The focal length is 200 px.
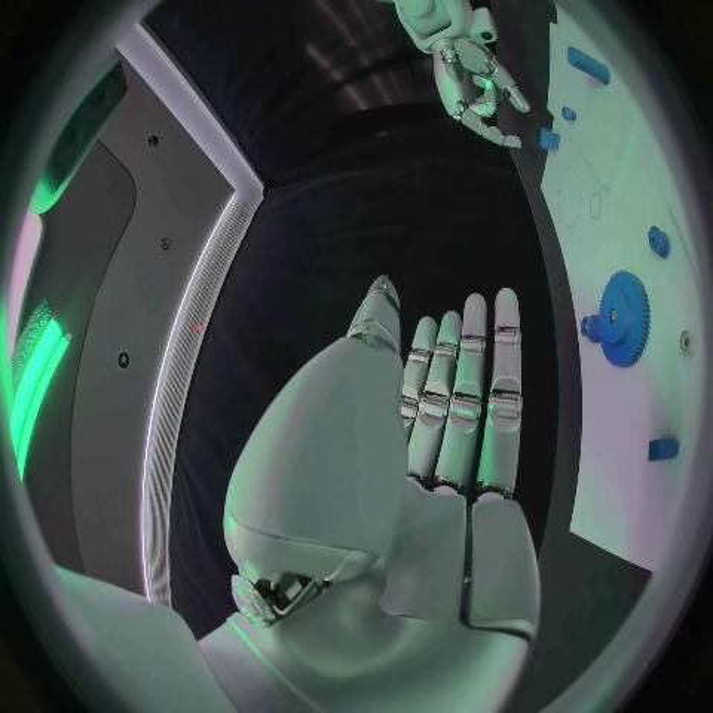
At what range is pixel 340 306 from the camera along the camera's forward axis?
2.396 ft

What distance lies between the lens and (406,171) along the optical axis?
84.7 cm

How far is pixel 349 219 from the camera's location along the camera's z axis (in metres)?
0.87

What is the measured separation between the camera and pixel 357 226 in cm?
83.4

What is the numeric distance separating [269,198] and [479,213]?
1456mm

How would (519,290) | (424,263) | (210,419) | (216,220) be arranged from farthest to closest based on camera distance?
(216,220) > (210,419) > (424,263) > (519,290)

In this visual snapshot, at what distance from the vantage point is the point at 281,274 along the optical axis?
92.5 centimetres

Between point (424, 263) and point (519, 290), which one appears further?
point (424, 263)

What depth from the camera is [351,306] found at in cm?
71.3

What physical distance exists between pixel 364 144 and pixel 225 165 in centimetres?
102.4

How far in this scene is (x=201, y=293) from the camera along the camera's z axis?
100.6cm

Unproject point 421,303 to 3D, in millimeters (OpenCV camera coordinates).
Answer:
(195, -140, 619)

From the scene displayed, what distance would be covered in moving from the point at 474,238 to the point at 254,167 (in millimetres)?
1681

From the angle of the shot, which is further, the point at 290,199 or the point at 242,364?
the point at 290,199

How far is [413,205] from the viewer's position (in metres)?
0.76

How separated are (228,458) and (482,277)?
3.662 feet

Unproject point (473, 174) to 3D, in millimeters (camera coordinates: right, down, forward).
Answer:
(525, -683, 700)

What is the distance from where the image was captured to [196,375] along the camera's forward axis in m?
0.95

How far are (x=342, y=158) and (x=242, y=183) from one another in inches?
31.62

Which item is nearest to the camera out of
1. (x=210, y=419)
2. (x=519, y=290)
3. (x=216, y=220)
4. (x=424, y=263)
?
(x=519, y=290)

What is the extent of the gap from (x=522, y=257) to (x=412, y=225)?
1.408ft

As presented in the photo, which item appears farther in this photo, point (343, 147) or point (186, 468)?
point (343, 147)

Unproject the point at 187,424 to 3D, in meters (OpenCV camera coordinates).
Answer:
(-0.966, 0.295, 0.870)
